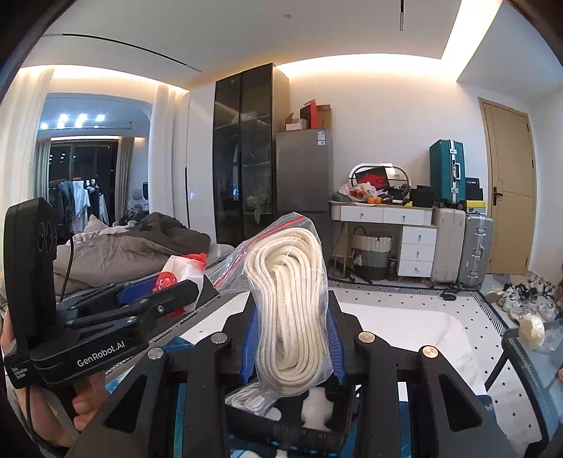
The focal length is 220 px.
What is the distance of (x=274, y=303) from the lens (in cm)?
11.1

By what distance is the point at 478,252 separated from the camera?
1416 millimetres

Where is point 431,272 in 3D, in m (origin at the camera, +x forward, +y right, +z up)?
(1.655, 1.266, -0.254)

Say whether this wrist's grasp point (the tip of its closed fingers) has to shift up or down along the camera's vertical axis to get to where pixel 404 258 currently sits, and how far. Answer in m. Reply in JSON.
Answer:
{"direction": "down", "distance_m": 0.084}

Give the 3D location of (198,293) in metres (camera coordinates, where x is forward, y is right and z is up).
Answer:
(0.160, -0.075, -0.039)

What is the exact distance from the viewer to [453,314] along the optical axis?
121.2 centimetres

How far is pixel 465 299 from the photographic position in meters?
1.368

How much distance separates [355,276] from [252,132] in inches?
69.85

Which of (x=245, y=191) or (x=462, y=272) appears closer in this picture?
(x=462, y=272)

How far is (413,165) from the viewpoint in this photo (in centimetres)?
184.9

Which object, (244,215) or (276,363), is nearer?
(276,363)

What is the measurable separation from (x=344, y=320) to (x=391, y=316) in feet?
1.344

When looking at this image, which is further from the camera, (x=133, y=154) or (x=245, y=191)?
(x=133, y=154)

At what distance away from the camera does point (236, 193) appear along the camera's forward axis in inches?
86.35

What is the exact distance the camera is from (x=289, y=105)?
6.860 ft

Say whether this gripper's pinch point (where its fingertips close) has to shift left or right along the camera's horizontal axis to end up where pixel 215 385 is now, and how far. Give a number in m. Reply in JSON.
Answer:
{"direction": "left", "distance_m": 0.026}

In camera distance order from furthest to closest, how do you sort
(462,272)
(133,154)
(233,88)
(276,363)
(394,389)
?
1. (133,154)
2. (233,88)
3. (462,272)
4. (276,363)
5. (394,389)

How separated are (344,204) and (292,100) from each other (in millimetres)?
1420

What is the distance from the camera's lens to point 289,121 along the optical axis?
1.896 metres

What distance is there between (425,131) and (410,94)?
45.2cm

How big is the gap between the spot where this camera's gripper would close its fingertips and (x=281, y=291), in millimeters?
21

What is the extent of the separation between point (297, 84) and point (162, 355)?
107.65 inches

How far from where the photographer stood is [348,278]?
78.93 inches

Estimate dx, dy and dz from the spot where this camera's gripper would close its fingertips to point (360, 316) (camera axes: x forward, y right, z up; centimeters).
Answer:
(31.4, 15.0, -12.3)

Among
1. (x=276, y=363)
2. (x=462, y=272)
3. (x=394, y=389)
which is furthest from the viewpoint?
(x=462, y=272)

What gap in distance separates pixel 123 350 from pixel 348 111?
2.458m

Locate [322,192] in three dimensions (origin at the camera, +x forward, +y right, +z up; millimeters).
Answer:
(1797, 256, 444)
